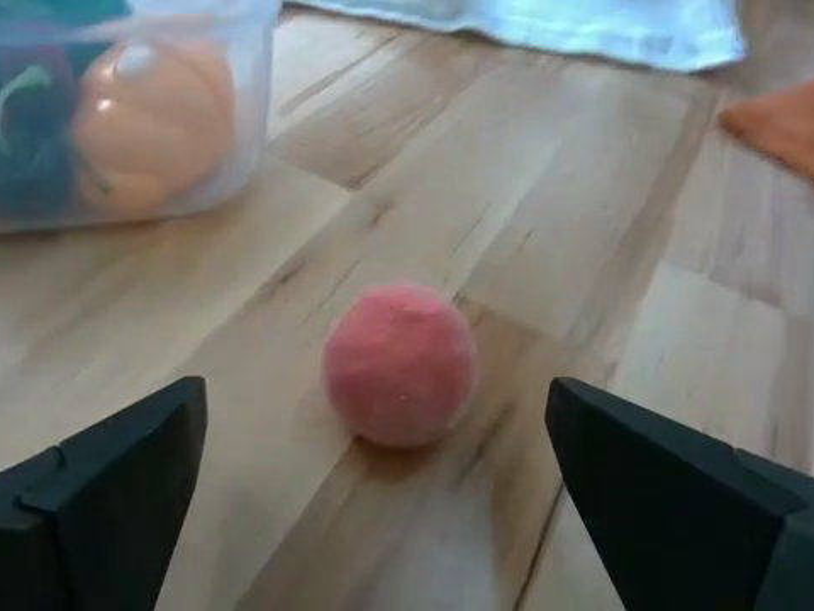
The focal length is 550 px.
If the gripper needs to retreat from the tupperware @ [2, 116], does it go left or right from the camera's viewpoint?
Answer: right
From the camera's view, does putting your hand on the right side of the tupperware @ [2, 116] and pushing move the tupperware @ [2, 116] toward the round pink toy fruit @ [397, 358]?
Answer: no
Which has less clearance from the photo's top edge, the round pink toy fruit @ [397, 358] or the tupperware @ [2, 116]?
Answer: the tupperware
